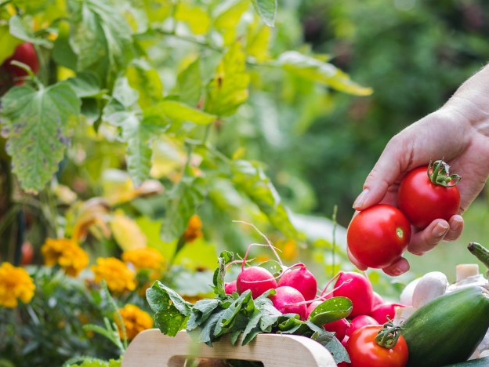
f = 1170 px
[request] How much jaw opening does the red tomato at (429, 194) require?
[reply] 2.1 inches
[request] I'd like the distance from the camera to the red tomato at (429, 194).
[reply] 36.2 inches
